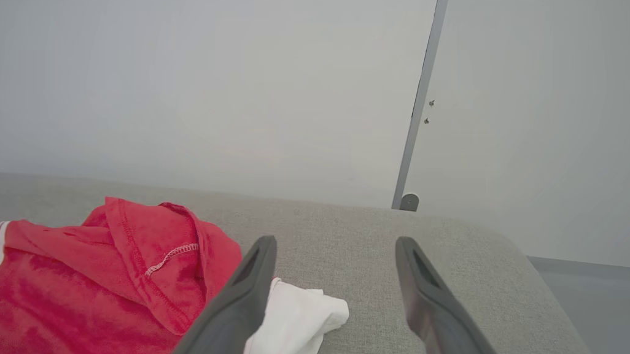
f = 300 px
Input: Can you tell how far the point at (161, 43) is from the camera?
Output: It's 56.3 centimeters away.
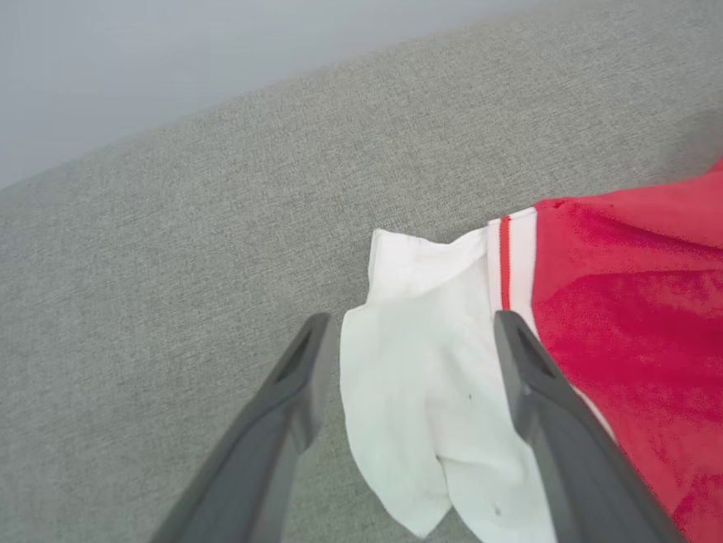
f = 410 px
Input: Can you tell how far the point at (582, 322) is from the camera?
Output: It's 14.7 centimeters away.
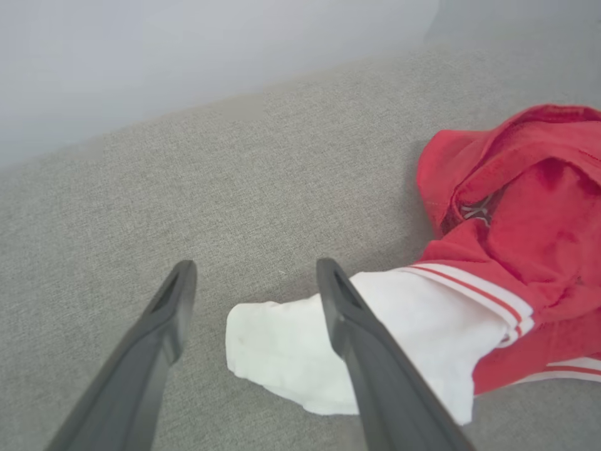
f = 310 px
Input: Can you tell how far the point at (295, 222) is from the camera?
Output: It's 23.9 centimeters away.
